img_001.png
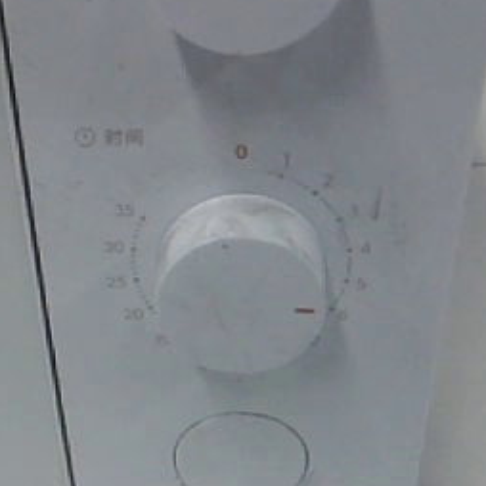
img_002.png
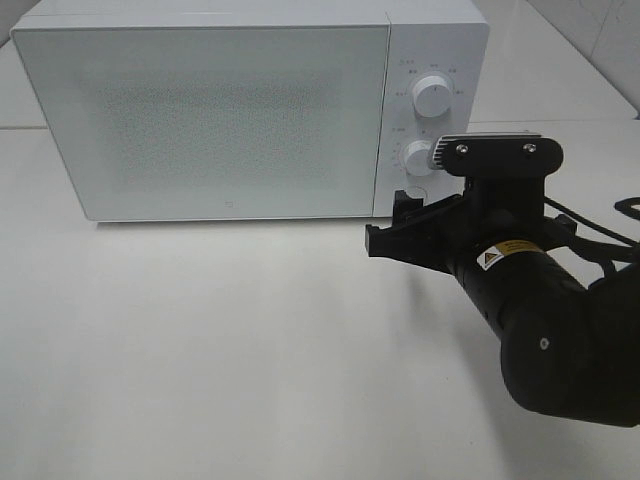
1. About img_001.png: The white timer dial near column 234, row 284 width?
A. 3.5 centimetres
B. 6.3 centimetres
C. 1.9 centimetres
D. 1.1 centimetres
A
